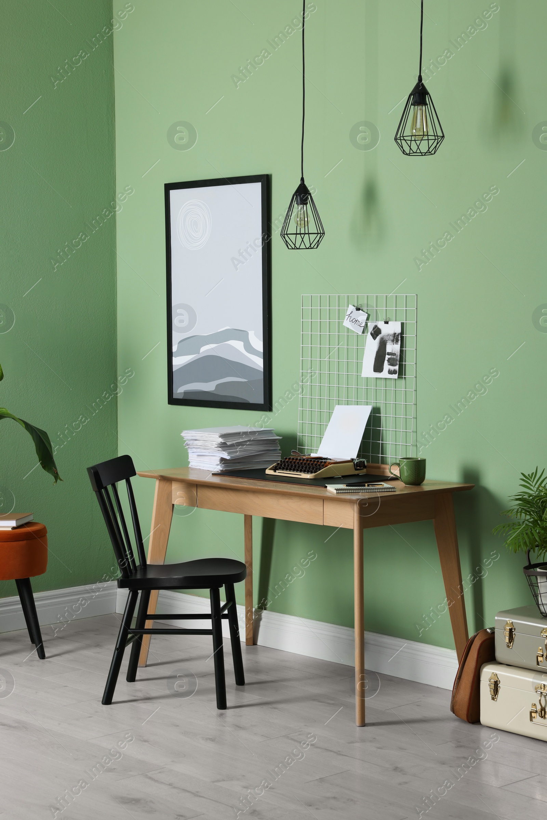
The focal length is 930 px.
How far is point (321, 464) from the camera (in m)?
3.381
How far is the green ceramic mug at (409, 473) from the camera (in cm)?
321.3
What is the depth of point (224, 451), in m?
3.660
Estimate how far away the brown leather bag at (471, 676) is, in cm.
298.6
